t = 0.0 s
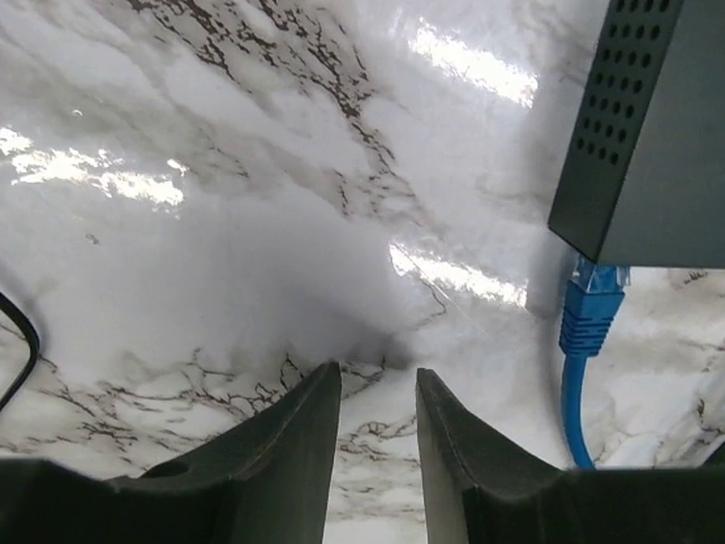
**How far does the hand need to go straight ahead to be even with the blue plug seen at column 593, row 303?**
1.0 cm.

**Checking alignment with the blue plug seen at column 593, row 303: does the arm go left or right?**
Right.

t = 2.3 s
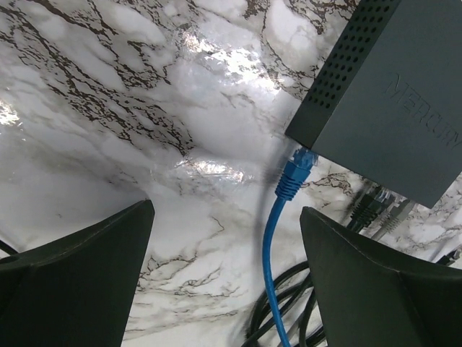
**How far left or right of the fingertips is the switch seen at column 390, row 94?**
9.1 cm right.

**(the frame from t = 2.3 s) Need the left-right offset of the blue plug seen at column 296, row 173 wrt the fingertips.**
4.3 cm right.

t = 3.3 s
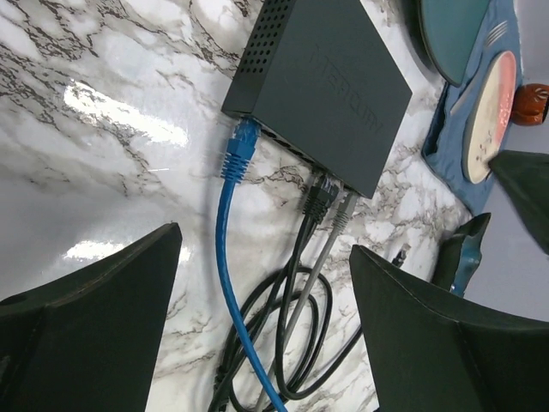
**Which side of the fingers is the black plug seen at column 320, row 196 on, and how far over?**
3.8 cm right.

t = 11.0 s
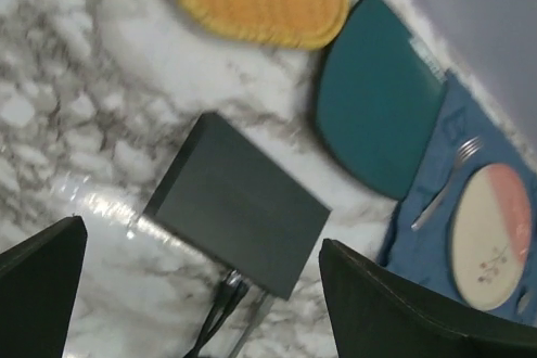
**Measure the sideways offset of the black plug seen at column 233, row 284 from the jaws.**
2.0 cm right.

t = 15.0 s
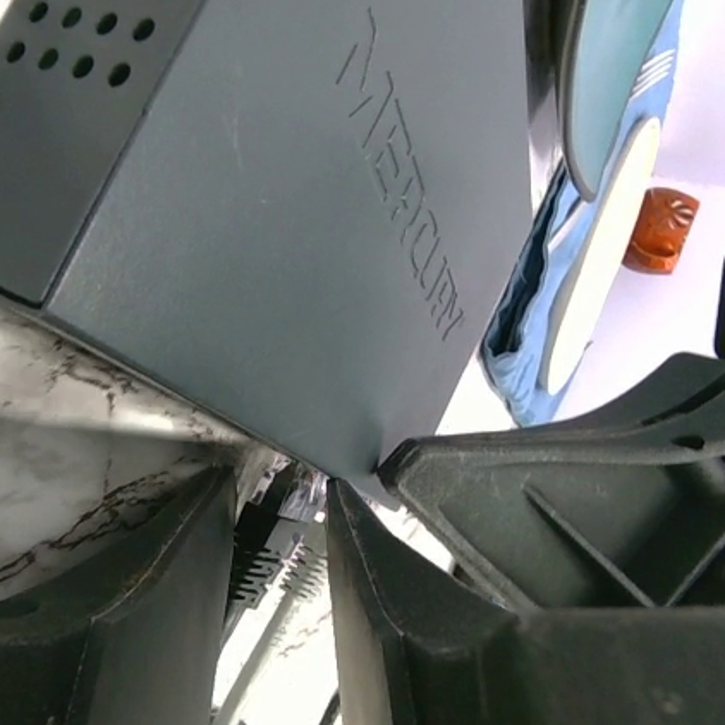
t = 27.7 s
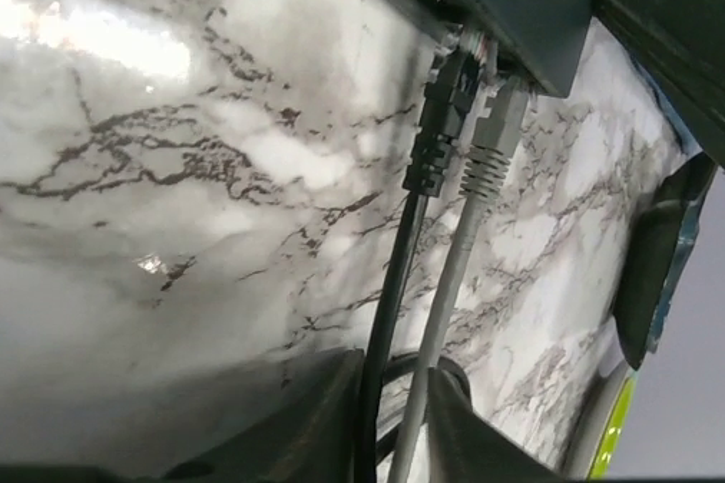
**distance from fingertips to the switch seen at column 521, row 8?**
9.3 cm.

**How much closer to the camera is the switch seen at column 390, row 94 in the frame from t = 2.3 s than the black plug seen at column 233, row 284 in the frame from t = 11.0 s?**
21.6 cm.

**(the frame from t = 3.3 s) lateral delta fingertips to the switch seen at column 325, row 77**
3.6 cm right.

